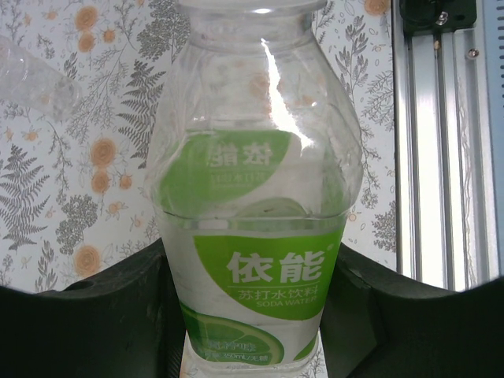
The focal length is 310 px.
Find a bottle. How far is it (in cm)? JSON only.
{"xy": [30, 84], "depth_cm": 37.9}
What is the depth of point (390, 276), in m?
0.08
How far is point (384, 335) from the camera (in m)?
0.07
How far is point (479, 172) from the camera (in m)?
0.31
